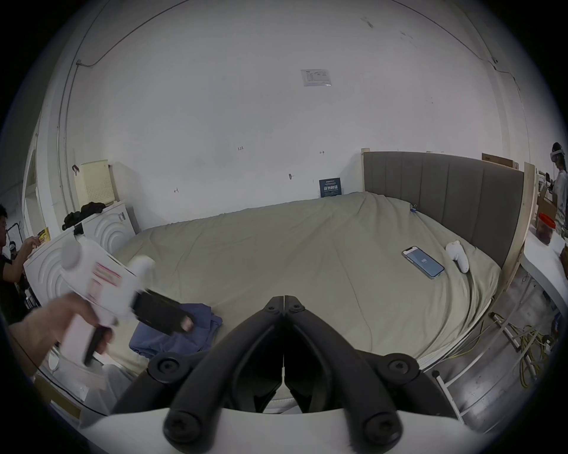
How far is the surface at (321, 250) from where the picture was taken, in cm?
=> 55.2 centimeters.
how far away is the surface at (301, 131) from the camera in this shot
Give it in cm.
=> 112.2 centimeters.
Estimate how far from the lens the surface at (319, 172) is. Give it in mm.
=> 1246 millimeters.
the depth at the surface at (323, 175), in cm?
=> 125.7 centimeters.
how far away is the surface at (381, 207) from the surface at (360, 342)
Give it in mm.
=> 694 millimeters.
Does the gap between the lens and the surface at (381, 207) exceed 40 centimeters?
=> Yes.
